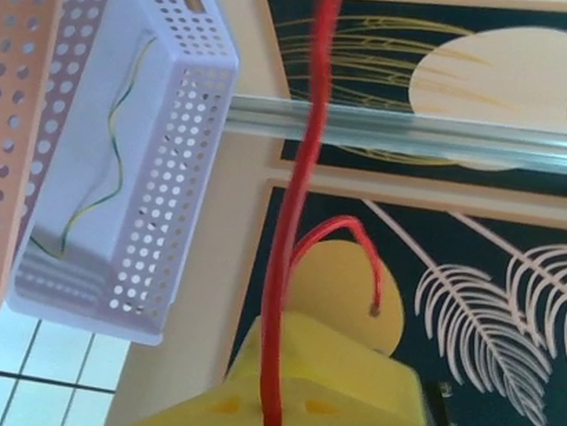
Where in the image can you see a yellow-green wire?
(121, 170)

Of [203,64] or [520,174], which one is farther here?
[520,174]

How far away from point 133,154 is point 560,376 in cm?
54.3

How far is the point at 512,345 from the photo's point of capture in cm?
65.6

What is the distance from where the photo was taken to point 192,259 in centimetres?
75.5

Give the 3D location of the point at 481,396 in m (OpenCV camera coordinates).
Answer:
(0.229, 0.212, 0.641)

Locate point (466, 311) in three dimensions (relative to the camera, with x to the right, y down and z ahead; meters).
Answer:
(0.224, 0.121, 0.679)

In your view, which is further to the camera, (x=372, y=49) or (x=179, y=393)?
(x=179, y=393)

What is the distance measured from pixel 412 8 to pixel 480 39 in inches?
3.27

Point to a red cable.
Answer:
(309, 145)

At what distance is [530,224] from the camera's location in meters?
0.704

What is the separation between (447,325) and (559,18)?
36.3 centimetres

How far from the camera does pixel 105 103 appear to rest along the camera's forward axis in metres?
0.520

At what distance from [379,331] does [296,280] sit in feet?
0.410

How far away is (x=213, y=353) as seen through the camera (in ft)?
2.311

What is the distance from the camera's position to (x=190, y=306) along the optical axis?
731 mm

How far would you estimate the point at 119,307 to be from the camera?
1.825 feet

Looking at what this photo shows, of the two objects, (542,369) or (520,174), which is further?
(520,174)

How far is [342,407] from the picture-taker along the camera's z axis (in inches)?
3.13
